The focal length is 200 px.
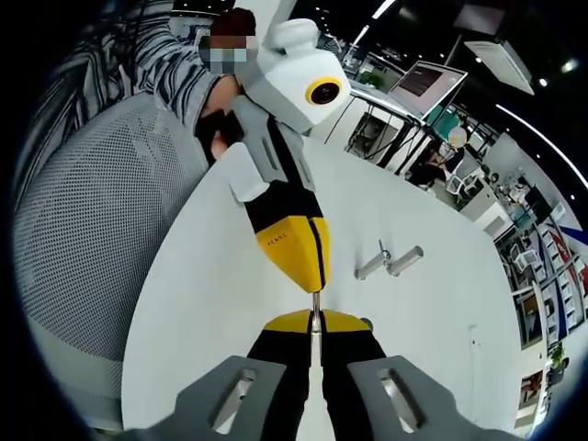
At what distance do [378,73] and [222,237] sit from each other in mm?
4253

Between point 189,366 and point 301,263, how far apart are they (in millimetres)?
162

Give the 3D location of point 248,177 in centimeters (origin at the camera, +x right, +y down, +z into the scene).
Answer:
(-3.1, -2.5, 9.8)

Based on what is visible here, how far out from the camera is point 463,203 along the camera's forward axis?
8.546ft

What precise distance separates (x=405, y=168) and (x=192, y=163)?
88.39 inches

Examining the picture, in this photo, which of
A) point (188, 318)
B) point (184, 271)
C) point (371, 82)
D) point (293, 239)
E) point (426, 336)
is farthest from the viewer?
point (371, 82)

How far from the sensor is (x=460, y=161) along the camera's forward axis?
166.3cm

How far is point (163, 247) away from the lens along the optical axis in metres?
0.19

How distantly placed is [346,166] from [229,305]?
383 millimetres

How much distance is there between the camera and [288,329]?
0.09m

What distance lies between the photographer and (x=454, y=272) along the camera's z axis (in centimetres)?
35.3

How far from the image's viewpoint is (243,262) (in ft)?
0.72

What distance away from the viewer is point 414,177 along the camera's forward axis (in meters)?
2.02

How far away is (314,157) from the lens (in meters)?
0.41

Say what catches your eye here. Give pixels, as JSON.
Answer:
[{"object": "cotter pin", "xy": [314, 304]}]

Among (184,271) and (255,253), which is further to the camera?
(255,253)

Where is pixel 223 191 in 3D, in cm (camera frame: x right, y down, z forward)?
(-12.4, -5.0, 27.1)

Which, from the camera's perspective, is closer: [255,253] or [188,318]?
[188,318]
